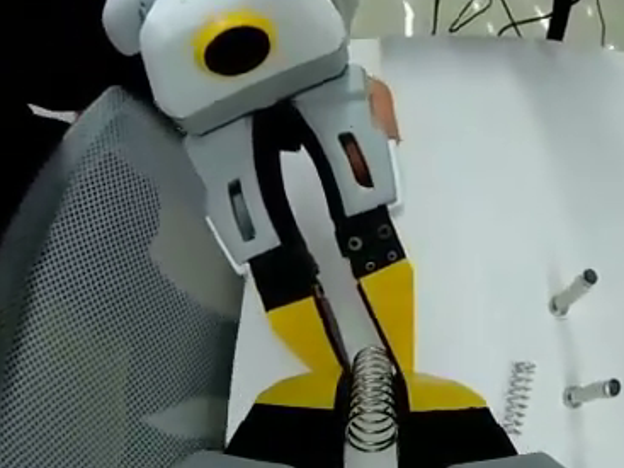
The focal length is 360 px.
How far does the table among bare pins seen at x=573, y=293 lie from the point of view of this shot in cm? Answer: 18.9 cm.
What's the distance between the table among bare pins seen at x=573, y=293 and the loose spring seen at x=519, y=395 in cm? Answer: 8.0 cm.
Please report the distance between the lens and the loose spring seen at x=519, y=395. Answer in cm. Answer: 19.9 cm.
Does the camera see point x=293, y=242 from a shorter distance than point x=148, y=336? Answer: Yes.
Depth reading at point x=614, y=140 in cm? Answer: 28.0 cm.
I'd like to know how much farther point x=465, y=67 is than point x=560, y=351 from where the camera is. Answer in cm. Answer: 17.8 cm.
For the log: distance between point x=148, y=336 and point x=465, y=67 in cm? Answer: 44.1 cm.
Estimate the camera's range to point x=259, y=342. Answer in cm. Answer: 26.6 cm.
